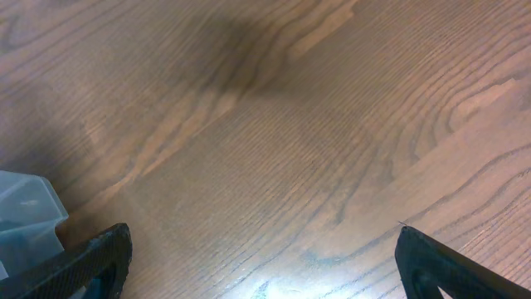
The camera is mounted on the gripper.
[request] In 3D, how far are the fingertips from the container at (29, 211) (centimetres)? Roughly is fine. Leave out the unit.
[reply] 35
